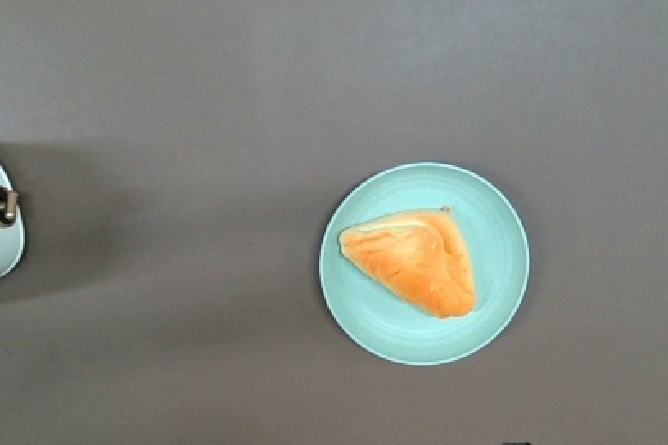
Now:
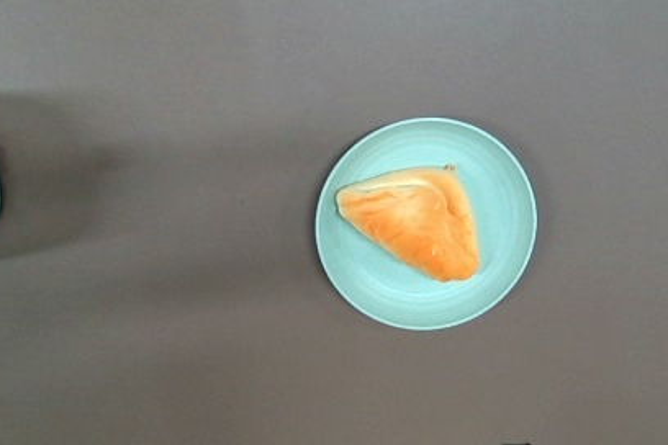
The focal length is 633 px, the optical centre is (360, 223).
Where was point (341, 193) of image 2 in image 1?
[343, 234]
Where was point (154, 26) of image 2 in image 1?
[171, 82]
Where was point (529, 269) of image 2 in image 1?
[524, 305]
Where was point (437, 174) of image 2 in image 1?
[434, 215]
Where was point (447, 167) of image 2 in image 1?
[443, 209]
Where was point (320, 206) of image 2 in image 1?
[323, 247]
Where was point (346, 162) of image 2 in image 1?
[348, 205]
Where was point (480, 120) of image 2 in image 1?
[473, 164]
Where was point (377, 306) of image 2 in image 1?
[379, 342]
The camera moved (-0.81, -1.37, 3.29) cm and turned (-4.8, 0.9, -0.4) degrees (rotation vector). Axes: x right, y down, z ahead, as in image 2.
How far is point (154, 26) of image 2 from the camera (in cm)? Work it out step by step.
In image 1: (171, 82)
Lens distortion: small
Corrected for the turn = (171, 82) rotated by (4.8, -0.9, 0.4) degrees = (157, 23)
Parallax in x = 157 − 154 = 3 px, too small to triangulate
Estimated depth ≈ 53.7 cm
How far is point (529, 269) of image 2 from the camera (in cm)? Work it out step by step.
In image 1: (524, 305)
Lens distortion: small
Corrected for the turn = (524, 305) rotated by (4.8, -0.9, 0.4) degrees = (512, 252)
Parallax in x = 512 − 529 = -17 px
Pixels from centre = 512 − 360 = 152 px
Depth = (focal length × move right − pixels from centre × move ahead) / parallax = (633 × (-0.81) − 152 × 3.29) / (-17) = (-512.73 − 500.08) / (-17) = -1012.81 / (-17) = 59.6 cm
